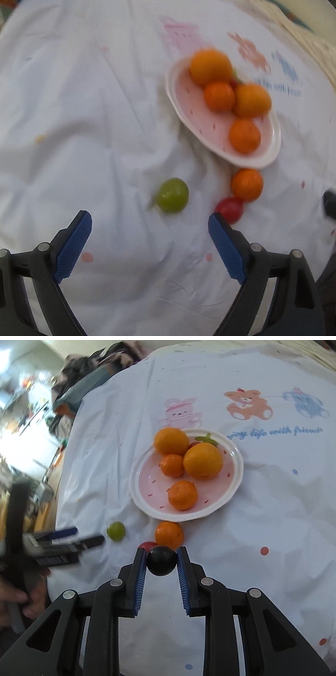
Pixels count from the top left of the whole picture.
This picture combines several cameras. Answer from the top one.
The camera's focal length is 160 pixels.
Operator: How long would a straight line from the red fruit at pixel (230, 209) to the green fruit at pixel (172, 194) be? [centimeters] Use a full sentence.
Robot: A straight line from the red fruit at pixel (230, 209) to the green fruit at pixel (172, 194) would be 7.1 cm long.
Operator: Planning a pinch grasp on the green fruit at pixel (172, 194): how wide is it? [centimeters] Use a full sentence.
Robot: The green fruit at pixel (172, 194) is roughly 3.0 cm across.
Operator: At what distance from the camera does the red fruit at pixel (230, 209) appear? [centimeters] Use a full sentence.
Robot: The z-distance from the camera to the red fruit at pixel (230, 209) is 15.8 cm.
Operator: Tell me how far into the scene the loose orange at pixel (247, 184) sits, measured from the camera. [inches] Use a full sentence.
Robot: The loose orange at pixel (247, 184) has a depth from the camera of 6.2 in.
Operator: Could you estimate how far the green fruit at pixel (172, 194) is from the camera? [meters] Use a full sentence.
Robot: The green fruit at pixel (172, 194) sits 0.145 m from the camera.
